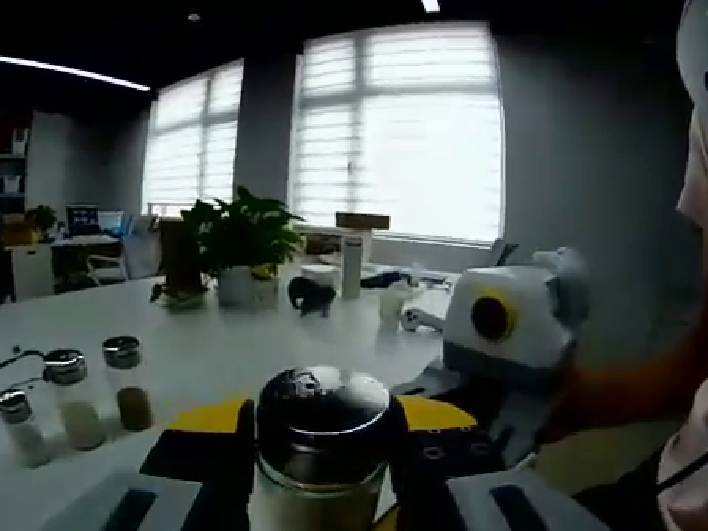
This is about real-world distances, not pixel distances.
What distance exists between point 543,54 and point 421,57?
0.97 m

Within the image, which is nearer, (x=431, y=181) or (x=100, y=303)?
(x=100, y=303)

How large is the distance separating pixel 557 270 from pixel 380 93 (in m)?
2.59

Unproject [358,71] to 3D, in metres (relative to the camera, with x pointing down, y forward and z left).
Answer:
(-1.591, 2.410, -0.068)

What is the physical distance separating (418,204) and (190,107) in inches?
111.48

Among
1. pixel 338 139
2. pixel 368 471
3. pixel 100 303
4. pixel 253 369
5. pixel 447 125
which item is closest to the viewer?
pixel 368 471

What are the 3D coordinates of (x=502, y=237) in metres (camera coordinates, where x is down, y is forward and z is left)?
(-0.185, 2.111, -1.017)

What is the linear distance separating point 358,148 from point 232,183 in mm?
1297

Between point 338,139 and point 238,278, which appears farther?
point 338,139

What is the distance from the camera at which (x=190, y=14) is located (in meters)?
1.77

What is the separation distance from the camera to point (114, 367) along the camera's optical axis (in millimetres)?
314

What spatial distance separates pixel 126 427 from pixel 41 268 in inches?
101.45

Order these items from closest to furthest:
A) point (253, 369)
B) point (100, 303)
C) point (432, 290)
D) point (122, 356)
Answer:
1. point (122, 356)
2. point (253, 369)
3. point (100, 303)
4. point (432, 290)

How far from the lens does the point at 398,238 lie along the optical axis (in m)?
2.43

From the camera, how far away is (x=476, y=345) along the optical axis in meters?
0.17

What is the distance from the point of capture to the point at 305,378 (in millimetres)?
111

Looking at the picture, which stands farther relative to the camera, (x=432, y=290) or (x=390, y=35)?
(x=390, y=35)

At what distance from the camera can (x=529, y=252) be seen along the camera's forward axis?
2028 millimetres

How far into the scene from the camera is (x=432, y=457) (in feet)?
0.24

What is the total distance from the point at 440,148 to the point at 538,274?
2.32 m

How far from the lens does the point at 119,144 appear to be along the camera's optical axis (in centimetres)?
377.4

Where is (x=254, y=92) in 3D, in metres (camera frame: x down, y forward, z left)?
(-1.649, 2.750, 0.918)

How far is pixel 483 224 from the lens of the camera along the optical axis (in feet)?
7.26
